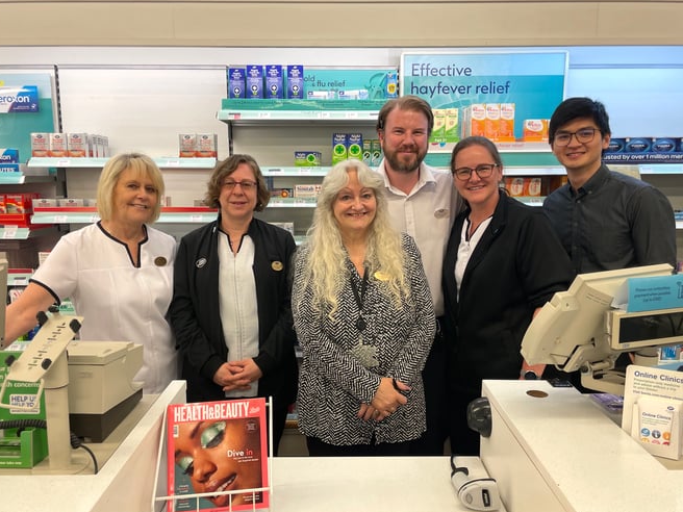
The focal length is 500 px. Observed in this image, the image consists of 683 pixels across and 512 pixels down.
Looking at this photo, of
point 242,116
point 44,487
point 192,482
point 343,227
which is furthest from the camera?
point 242,116

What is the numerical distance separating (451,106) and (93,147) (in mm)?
2539

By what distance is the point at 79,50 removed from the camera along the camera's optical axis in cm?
372

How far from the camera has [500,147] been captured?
3.30 metres

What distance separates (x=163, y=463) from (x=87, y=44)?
9.38 feet

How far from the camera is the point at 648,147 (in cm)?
336

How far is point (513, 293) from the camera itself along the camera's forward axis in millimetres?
2180

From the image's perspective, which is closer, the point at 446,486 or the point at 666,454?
the point at 666,454

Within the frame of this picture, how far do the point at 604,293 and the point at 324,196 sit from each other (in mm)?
1152

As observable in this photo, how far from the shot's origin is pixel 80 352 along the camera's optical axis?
1202 millimetres

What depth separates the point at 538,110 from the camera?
140 inches

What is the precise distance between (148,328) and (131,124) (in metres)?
2.22

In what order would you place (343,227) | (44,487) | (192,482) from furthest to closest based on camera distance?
(343,227) → (192,482) → (44,487)

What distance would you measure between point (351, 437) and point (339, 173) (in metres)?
1.07

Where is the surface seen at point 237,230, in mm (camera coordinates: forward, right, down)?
(2319, -483, -119)

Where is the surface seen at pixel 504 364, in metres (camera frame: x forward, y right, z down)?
(2.18, 0.71, 0.48)

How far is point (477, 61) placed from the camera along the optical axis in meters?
3.55

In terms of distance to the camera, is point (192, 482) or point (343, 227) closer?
point (192, 482)

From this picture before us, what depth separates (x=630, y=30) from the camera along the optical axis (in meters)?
3.16

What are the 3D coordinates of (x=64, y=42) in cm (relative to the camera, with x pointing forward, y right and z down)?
(315, -176, -136)

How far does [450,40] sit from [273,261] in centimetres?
201

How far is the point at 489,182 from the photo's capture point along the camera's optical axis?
2.19 metres
